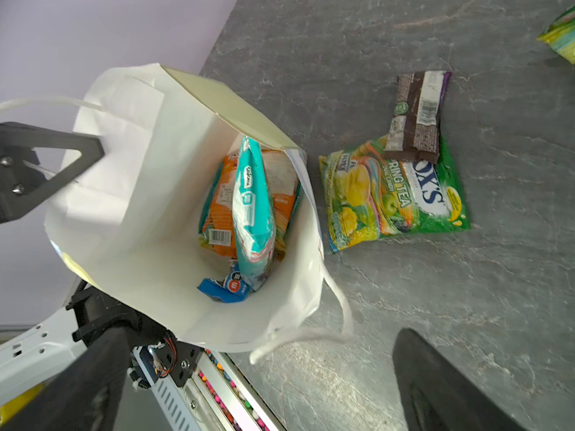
### Fill the blank with right or left so the sentence is correct for the camera view: 'The gripper is not to the ___ of the dark brown bar at (420, 112).'
(1) right
(2) left
(1) right

### Which direction, right or left, do you sweep the dark brown bar at (420, 112) to get it closer to the gripper, as the camera sees it?
(1) left
(2) right
(1) left

